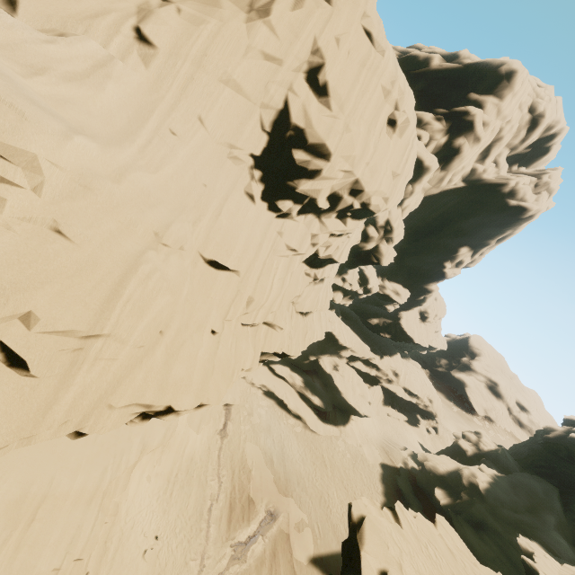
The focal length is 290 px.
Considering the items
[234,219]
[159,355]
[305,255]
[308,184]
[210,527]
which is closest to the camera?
[159,355]

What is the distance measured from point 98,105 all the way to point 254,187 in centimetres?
698

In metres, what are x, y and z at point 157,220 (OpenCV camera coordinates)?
(-3.67, -1.89, 8.12)

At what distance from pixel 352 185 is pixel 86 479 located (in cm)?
2350

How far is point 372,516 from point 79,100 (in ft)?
47.7

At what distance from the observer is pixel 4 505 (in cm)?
1451

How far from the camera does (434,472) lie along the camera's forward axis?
1257 inches

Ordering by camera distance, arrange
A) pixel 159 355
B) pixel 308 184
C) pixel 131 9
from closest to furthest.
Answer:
pixel 159 355, pixel 131 9, pixel 308 184

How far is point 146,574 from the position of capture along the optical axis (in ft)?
60.0

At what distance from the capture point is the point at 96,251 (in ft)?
20.0

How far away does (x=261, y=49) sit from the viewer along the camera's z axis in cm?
1107

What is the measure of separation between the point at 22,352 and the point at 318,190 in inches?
494

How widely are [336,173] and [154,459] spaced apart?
25.1 meters

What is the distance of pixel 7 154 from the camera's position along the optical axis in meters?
4.57

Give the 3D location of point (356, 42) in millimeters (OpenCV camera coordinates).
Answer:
(3324, -11842, 13906)

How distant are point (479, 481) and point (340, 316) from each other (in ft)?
82.2

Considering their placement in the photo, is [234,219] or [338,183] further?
[338,183]

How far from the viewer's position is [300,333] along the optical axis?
2158cm

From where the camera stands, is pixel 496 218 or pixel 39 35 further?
pixel 496 218

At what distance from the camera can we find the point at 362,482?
30906 millimetres

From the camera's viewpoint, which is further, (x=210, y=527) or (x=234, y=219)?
(x=210, y=527)

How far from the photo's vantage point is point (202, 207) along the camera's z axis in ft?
37.8

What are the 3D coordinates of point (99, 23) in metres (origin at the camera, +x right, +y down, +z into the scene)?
(-5.03, -7.05, 7.68)
